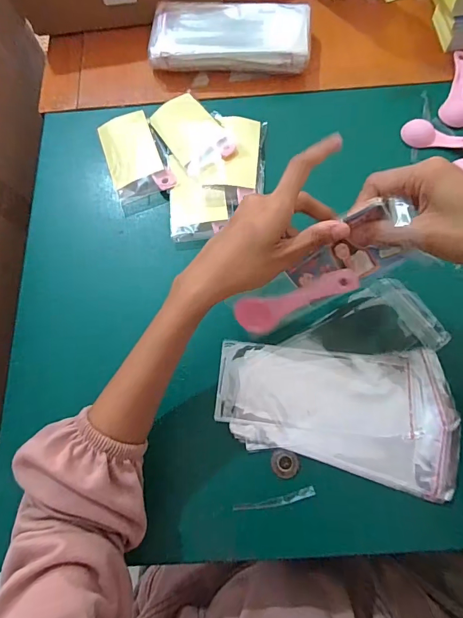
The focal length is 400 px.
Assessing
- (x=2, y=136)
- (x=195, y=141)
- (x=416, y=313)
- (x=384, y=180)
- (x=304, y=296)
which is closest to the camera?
(x=384, y=180)

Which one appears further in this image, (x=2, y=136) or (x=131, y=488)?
(x=2, y=136)

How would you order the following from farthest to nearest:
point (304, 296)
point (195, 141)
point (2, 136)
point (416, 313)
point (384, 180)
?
point (2, 136) → point (195, 141) → point (416, 313) → point (304, 296) → point (384, 180)

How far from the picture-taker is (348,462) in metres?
0.352

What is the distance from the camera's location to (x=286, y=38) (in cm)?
44.3

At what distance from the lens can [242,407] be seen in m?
0.366

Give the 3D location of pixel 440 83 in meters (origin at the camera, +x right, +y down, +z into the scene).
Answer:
(0.251, -0.270, 0.454)

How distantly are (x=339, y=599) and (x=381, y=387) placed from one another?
7.99 inches

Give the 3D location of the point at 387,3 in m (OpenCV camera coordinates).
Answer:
(0.205, -0.401, 0.489)

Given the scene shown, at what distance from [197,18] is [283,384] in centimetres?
43.5

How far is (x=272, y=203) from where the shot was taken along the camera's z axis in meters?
0.276

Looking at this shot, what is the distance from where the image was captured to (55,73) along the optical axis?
49.5 centimetres

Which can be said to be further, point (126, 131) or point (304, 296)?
point (126, 131)

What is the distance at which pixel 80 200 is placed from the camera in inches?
17.18

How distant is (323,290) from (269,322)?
5.9 cm

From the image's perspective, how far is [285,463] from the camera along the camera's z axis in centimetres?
35.3

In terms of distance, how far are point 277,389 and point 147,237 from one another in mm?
218

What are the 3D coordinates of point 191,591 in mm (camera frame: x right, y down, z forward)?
(-40, 282, 425)

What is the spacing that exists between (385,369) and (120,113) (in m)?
0.408

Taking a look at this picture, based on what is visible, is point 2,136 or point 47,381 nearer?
point 47,381

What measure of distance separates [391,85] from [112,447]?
499mm

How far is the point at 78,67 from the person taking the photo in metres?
0.493

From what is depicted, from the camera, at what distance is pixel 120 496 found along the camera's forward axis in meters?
0.291
